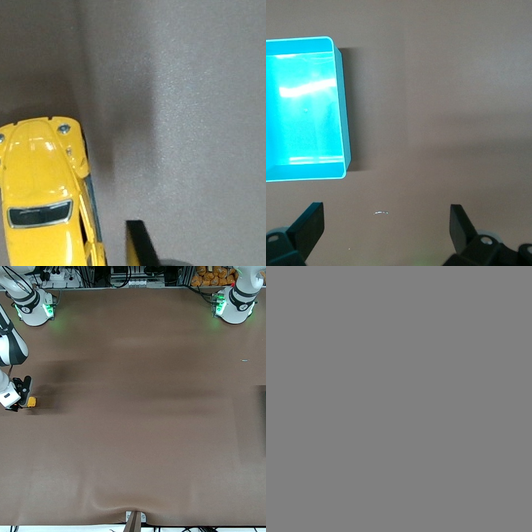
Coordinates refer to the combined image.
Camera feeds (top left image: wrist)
Let me check the distance from the point at (60, 185) to the car at (46, 221). Answer in centimetres.
approx. 1.5 cm
What's the camera's distance to the car at (46, 221) in centimetres?
approx. 15.2 cm
What's the range from the camera to the point at (2, 103) in centimetres?
approx. 18.1 cm
please estimate depth for the point at (60, 185)
Answer in centimetres.
approx. 15.4 cm
What's the depth of the point at (77, 69) in this frame in centimetres?
approx. 18.0 cm
Please report the distance between the lens and the point at (198, 32). Answer in centimetres.
approx. 18.1 cm
distance from camera to the point at (184, 6) in centimetres?
approx. 17.7 cm
